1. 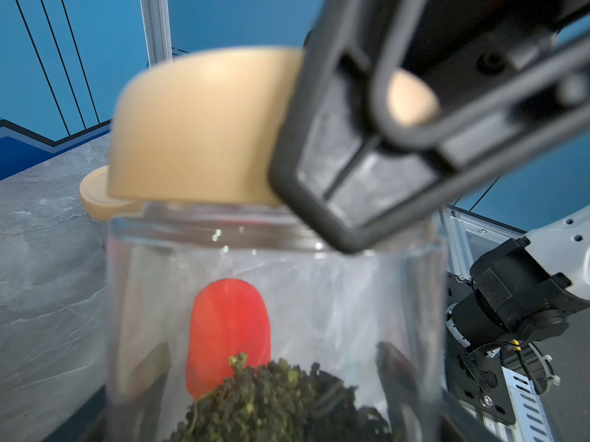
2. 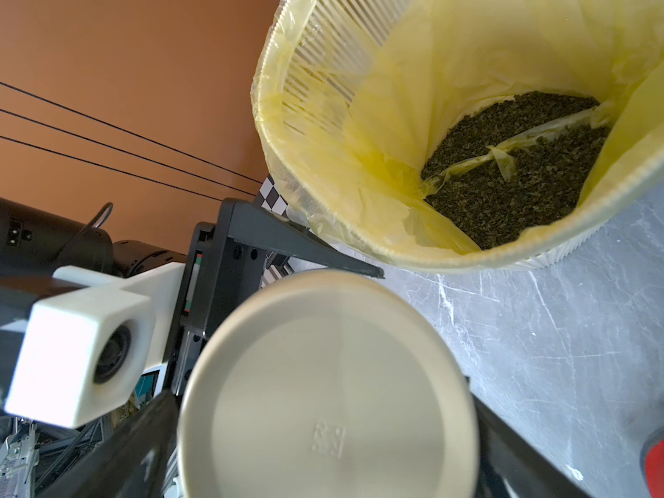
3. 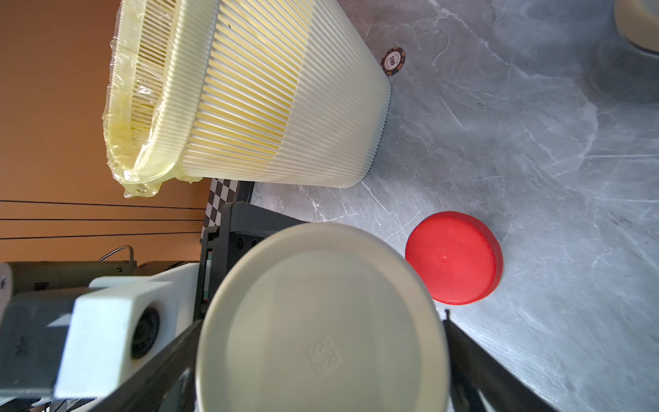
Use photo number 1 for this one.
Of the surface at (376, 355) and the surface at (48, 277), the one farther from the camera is the surface at (48, 277).
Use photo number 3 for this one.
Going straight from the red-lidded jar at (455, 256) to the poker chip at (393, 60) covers 31.7 centimeters.
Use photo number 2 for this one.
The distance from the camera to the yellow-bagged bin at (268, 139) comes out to 20.8 centimeters.
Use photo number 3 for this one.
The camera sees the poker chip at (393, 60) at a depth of 37.2 centimeters.
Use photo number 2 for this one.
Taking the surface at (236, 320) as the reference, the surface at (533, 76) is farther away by 25.8 centimeters.
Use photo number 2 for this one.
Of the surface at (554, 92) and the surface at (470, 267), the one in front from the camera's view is the surface at (470, 267).
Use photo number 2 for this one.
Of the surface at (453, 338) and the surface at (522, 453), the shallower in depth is the surface at (522, 453).
